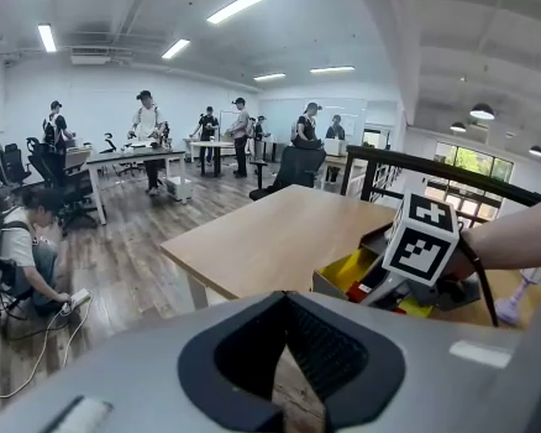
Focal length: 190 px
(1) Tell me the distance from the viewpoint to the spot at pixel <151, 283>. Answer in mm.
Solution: 1297
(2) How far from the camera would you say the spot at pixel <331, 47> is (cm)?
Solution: 378.3
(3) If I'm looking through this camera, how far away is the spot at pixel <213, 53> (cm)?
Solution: 454.0
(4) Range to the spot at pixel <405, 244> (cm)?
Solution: 17.3
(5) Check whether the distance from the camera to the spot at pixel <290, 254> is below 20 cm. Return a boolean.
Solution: False
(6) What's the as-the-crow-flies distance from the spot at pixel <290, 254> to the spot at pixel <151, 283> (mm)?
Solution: 1345
